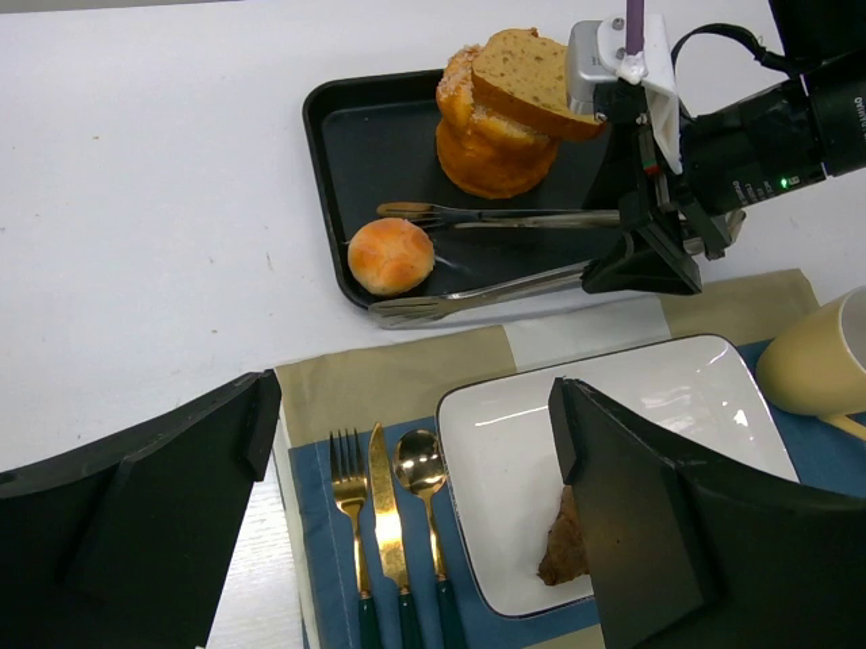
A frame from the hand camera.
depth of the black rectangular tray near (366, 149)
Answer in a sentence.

Looking through the camera, the black rectangular tray is about 19.3 in away.

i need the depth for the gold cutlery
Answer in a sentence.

Measured from the camera, the gold cutlery is 14.5 in away.

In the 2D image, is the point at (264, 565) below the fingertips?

Yes.

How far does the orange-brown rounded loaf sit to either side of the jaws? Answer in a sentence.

I need to move sideways to line up with the orange-brown rounded loaf, and the move is 2.1 in right.

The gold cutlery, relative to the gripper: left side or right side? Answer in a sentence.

To bring the tool in line with the gold cutlery, nudge it left.

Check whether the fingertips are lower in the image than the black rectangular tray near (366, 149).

Yes.

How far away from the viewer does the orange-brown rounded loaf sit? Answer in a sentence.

Measured from the camera, the orange-brown rounded loaf is 17.3 in away.

